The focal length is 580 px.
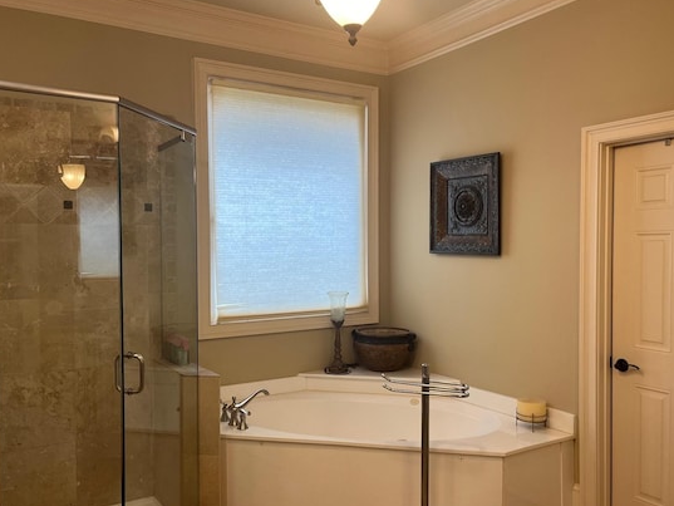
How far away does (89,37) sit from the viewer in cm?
305

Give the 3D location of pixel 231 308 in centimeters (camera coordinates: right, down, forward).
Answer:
(-64, 34, 350)

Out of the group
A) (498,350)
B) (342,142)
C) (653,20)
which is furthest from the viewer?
(342,142)

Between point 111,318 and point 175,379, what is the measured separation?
47 cm

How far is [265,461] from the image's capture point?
2.87 m

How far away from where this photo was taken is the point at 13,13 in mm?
2868

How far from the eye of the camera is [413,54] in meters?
3.80

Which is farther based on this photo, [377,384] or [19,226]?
[377,384]

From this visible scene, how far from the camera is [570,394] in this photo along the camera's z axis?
2.89m

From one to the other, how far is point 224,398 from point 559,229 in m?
2.10

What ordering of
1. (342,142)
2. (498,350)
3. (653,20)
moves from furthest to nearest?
1. (342,142)
2. (498,350)
3. (653,20)

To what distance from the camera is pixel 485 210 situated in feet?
10.9

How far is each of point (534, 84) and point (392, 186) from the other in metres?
1.25

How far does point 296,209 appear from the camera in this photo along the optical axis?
3.70 m

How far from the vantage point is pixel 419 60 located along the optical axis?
3.77 metres

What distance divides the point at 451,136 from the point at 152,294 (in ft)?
6.55

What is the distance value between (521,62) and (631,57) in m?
0.63

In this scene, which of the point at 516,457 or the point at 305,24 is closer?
the point at 516,457

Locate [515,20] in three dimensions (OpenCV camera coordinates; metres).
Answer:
(0.96, -1.25, 3.14)

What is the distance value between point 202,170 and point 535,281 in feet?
6.41

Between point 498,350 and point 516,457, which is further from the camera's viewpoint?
point 498,350

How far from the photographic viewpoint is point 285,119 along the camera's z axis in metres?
3.66

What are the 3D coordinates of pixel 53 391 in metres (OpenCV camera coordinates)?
(-1.42, 0.69, 2.88)
